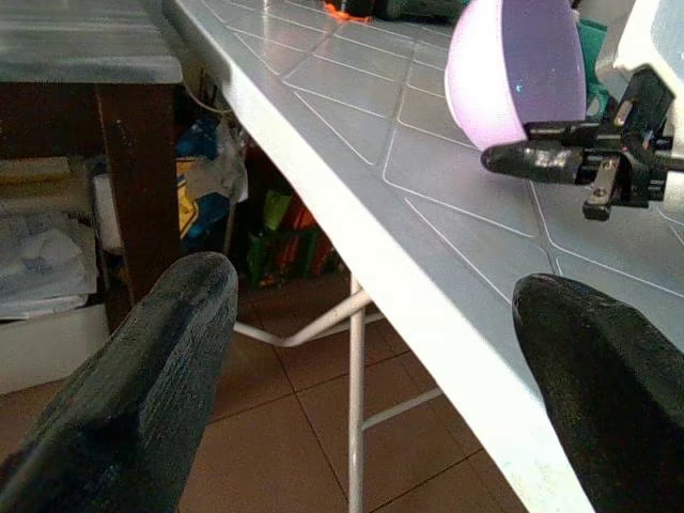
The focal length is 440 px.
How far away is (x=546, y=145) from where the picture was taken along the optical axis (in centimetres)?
24.8

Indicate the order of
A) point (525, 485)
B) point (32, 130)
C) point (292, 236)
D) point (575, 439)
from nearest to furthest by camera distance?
point (575, 439)
point (525, 485)
point (32, 130)
point (292, 236)

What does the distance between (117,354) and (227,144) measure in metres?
0.911

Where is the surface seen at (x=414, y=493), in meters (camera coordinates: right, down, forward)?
(0.127, 0.450, 0.832)

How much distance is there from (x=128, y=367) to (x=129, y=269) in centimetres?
47.5

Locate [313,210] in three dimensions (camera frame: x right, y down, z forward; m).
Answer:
(-0.023, -0.033, 0.298)

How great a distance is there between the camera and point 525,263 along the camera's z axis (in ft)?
0.780

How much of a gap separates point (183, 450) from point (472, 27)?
28.4 centimetres

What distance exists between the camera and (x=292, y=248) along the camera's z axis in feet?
3.693

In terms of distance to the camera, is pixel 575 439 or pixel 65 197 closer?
pixel 575 439

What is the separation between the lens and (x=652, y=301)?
0.759 ft

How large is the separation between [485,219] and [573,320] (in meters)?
0.193

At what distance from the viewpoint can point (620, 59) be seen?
0.619ft

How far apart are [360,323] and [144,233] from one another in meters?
0.348

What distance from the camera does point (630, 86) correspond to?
0.621 ft

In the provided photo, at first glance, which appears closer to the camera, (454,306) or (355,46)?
(454,306)

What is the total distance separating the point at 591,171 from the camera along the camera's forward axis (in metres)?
0.229

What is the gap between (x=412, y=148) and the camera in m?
0.325

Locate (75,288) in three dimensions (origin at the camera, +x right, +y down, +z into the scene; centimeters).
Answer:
(-47.1, 5.2, 74.7)

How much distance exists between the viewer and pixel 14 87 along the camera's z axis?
31.2cm

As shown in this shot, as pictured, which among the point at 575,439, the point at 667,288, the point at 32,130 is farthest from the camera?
the point at 32,130

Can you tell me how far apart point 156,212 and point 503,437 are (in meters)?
0.393

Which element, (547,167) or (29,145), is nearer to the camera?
(547,167)
